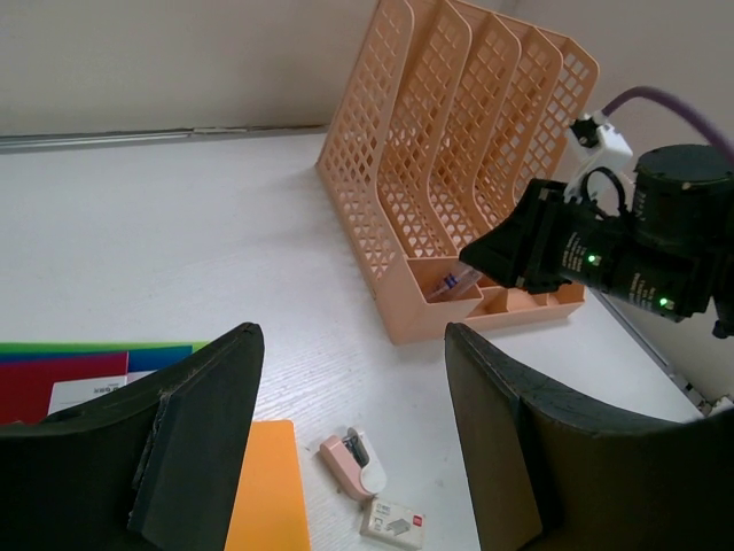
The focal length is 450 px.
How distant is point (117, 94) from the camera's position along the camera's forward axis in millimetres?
564

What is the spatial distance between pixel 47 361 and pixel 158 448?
380 mm

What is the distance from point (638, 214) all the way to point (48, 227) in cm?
54.3

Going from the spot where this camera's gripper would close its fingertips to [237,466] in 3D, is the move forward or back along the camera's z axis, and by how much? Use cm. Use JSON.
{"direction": "back", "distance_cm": 2.7}

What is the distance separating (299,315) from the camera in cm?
51.4

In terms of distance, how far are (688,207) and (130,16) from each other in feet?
1.92

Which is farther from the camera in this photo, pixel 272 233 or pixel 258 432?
pixel 272 233

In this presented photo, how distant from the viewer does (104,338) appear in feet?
1.36

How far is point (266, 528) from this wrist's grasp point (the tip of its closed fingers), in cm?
26.7

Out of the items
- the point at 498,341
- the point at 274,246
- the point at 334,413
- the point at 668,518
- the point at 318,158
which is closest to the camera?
the point at 668,518

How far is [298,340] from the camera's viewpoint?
0.49 meters

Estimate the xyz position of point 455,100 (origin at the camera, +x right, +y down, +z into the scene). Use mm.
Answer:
(123, -261, 644)

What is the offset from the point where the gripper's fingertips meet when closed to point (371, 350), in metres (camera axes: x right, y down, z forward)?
(0.007, 0.063, 0.371)

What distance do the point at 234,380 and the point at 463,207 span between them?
57.4 cm

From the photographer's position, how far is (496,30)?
1.888ft

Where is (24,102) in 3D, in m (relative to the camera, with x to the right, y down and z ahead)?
(-0.399, -0.207, 0.513)

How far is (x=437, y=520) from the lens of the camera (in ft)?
1.41

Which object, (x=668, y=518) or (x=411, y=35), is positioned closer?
(x=668, y=518)

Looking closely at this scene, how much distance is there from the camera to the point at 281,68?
0.67 m

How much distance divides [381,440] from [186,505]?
1.285ft

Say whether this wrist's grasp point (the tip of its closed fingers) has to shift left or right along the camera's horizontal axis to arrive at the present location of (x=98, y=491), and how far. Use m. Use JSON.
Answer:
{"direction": "left", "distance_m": 0.031}

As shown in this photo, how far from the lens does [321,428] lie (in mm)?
442

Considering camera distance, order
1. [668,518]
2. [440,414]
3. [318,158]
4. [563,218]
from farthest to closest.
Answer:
[318,158] > [440,414] > [563,218] > [668,518]

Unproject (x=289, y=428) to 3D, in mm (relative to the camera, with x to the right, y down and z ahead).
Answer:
(-71, 129, 396)

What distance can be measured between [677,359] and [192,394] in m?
0.88

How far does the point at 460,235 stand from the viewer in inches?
25.86
